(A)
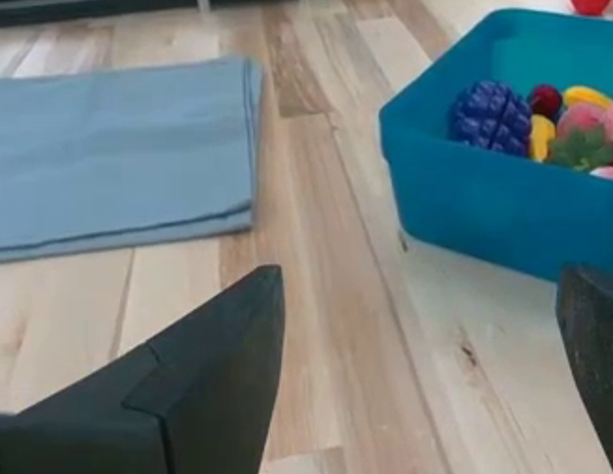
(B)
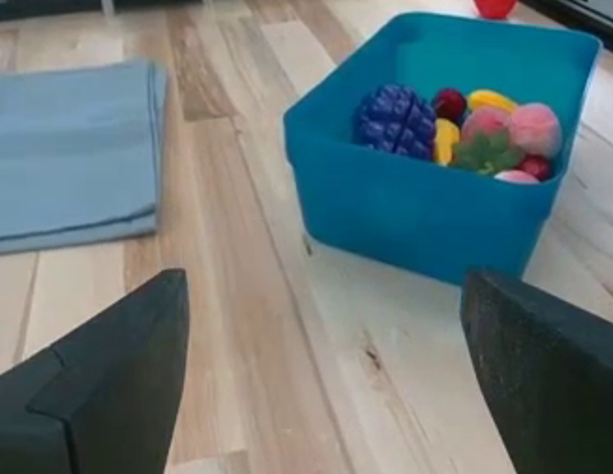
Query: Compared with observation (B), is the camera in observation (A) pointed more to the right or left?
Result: Left.
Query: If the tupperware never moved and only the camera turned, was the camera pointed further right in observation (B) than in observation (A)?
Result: Yes.
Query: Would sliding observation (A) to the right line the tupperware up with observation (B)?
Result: No.
